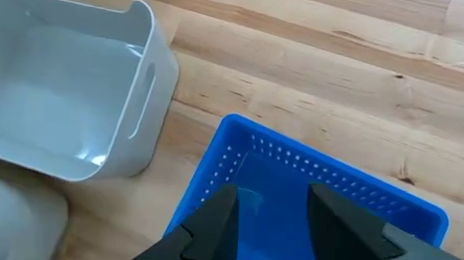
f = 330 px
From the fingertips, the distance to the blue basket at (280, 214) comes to 0.168 m.
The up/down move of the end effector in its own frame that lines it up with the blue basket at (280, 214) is 0.096 m down.
